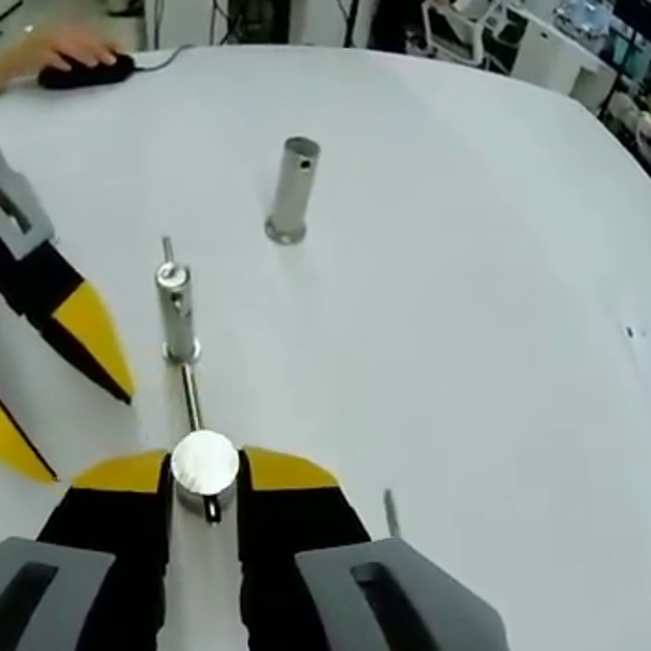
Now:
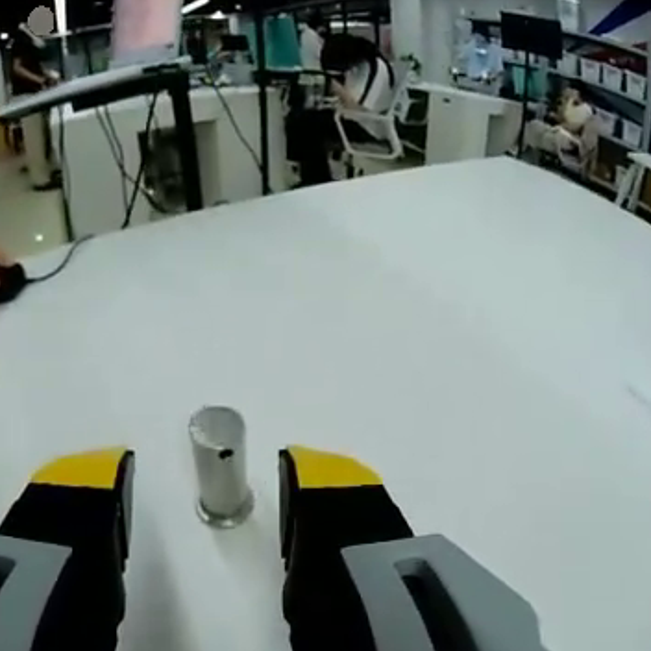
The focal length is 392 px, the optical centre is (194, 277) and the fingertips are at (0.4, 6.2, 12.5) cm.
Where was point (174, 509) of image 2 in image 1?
[244, 226]
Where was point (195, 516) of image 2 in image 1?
[262, 231]
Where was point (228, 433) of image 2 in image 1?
[307, 153]
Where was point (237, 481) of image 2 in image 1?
[302, 206]
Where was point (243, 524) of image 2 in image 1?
[297, 244]
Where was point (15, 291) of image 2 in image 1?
[124, 75]
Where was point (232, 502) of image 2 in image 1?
[292, 224]
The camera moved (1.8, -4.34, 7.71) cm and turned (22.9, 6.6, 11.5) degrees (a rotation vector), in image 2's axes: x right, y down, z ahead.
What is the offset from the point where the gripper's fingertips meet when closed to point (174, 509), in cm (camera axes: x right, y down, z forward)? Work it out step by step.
In image 1: (244, 226)
Lens distortion: too large to triangulate
Depth by eye ≈ 15.8 cm
Right of the camera ≈ -0.9 cm
Down from the camera ≈ 10.7 cm
Offset = (right, down, depth) − fingertips = (-0.9, 10.7, 15.8) − (0.4, 6.2, 12.5) = (-1.3, 4.5, 3.3) cm
Between the fingers? no
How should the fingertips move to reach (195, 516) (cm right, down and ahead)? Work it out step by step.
In image 1: (262, 231)
Lens distortion: too large to triangulate
Depth by eye ≈ 15.3 cm
Right of the camera ≈ 0.0 cm
Down from the camera ≈ 10.8 cm
Offset = (right, down, depth) − fingertips = (0.0, 10.8, 15.3) − (0.4, 6.2, 12.5) = (-0.4, 4.6, 2.8) cm
Between the fingers? no
